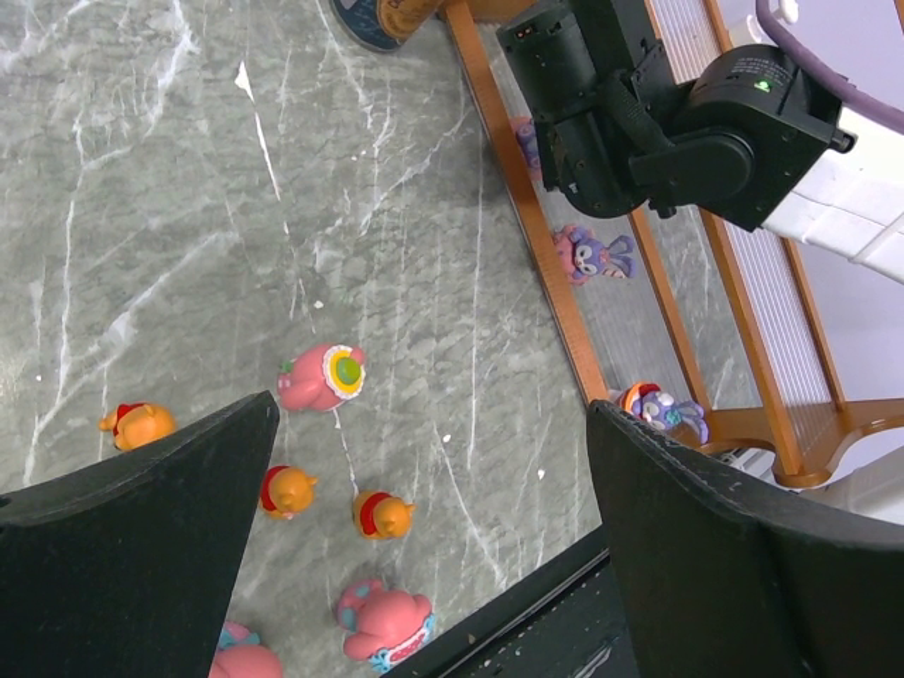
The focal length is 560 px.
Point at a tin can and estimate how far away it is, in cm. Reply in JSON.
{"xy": [382, 24], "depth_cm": 41.8}
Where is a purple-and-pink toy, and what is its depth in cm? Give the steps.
Position in the image: (585, 257)
Opposite edges: (558, 254), (629, 254)
Span in the image = 629 − 558 = 71 px
Actual span ≈ 6.3 cm
Distance from the camera = focal length × actual span ÷ span in the image = 560 × 6.3 ÷ 71 = 49.7 cm
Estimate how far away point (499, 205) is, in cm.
50.8
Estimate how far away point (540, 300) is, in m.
0.519
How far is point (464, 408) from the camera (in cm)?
44.7
